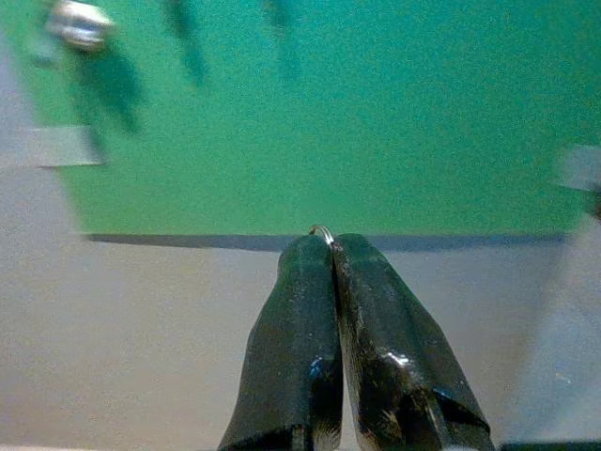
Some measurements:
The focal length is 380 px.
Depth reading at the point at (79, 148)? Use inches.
17.0 inches

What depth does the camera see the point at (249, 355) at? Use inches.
2.5 inches

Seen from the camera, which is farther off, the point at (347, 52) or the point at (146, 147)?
The point at (146, 147)

